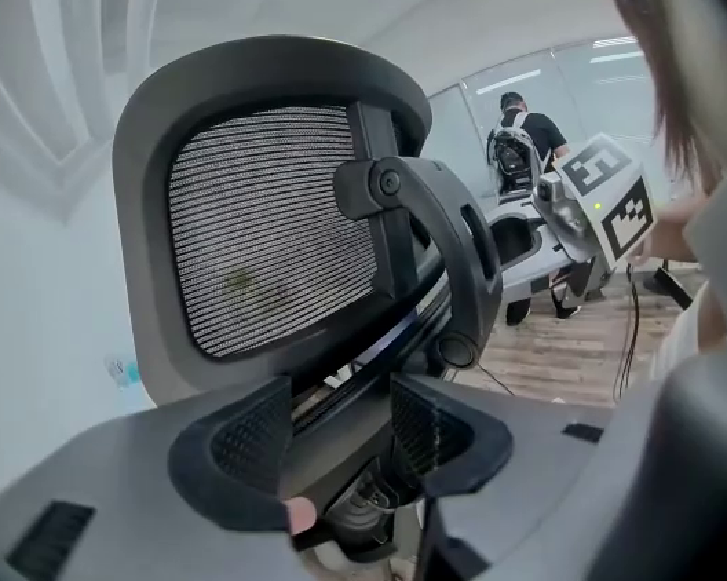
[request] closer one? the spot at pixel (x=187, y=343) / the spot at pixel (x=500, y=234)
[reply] The spot at pixel (x=187, y=343)
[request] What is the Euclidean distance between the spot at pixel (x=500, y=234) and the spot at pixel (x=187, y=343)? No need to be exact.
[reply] About 28 cm
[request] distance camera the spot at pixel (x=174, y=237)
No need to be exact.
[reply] About 7 cm
